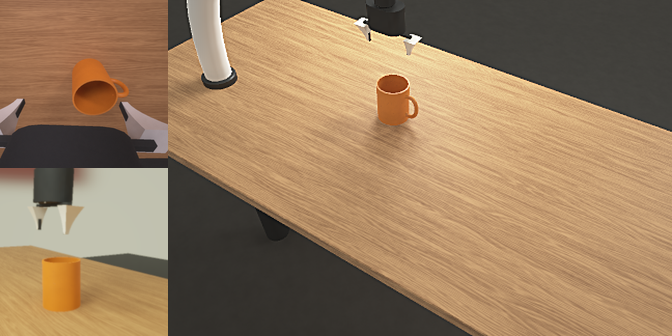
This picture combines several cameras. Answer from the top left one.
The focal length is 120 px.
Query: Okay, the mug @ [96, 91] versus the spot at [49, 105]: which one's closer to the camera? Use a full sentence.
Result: Between the spot at [49, 105] and the mug @ [96, 91], the nearer to the camera turns out to be the mug @ [96, 91].
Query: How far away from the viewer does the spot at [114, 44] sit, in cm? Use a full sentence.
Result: The z-distance from the camera to the spot at [114, 44] is 26.8 centimeters.
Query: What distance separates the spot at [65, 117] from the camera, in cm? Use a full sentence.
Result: Looking through the camera, the spot at [65, 117] is about 37.2 centimeters away.
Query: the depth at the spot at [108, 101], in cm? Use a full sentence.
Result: In this image, the depth of the spot at [108, 101] is roughly 24.3 centimeters.
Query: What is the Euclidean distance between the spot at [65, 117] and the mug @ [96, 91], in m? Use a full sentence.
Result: A string stretched from the spot at [65, 117] to the mug @ [96, 91] would measure 0.146 meters.
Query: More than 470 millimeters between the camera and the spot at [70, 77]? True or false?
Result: false
